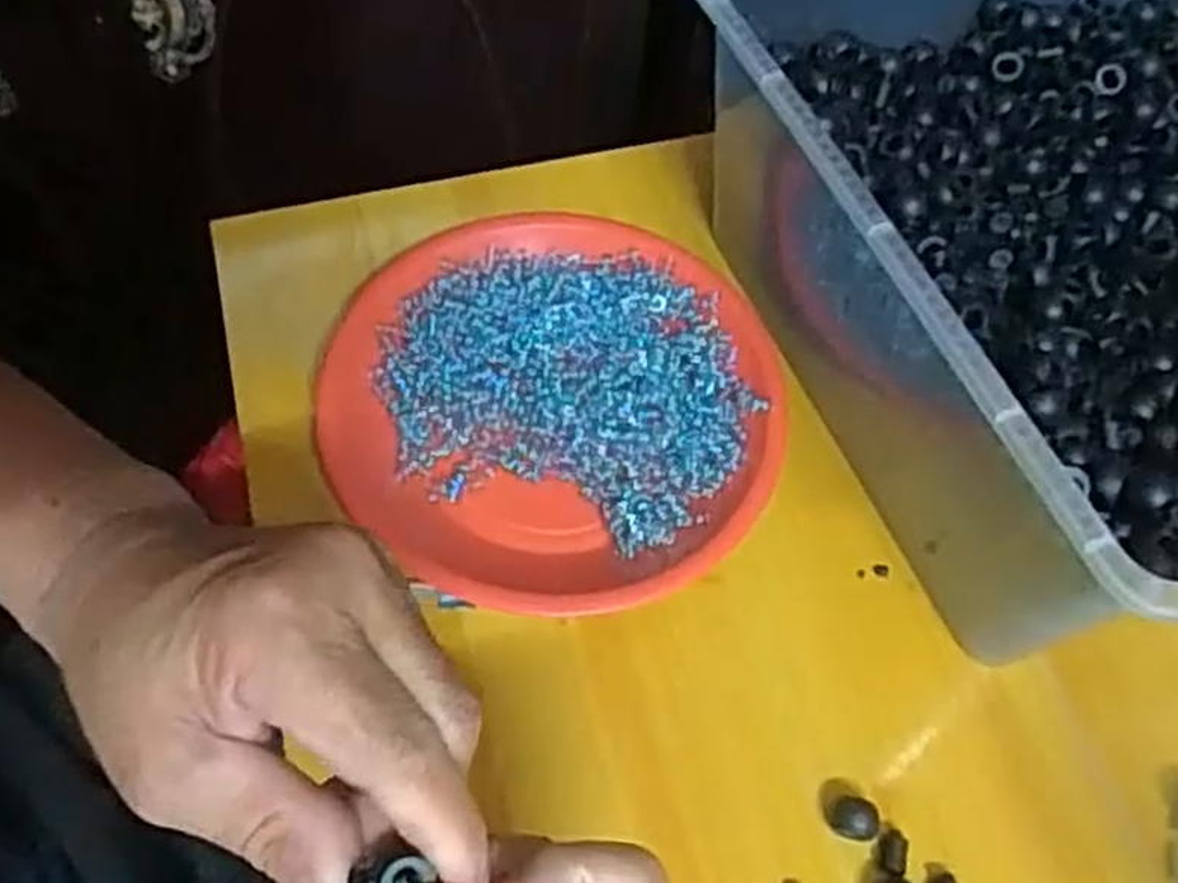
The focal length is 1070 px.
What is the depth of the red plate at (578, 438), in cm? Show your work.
Edges: (314, 414), (786, 414)
Real span ≈ 20.5 cm
Span in pixels = 786 - 314 = 472 px
Depth = focal length * real span / span in pixels = 1070 * 20.5 / 472 = 46.5 cm
